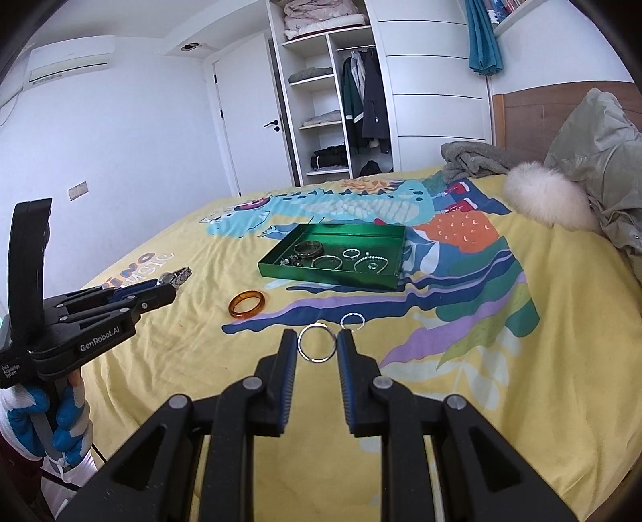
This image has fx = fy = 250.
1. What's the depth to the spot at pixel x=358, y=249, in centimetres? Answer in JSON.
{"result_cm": 57.9}
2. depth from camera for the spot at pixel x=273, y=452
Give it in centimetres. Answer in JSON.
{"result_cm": 21.9}
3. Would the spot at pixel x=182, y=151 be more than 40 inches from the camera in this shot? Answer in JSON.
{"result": true}
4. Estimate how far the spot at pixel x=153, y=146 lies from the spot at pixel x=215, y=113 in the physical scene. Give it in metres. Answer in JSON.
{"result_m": 0.911}
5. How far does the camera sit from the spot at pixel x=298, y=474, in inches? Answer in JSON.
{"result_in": 7.7}
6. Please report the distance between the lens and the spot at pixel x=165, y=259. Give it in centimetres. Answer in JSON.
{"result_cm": 75.7}
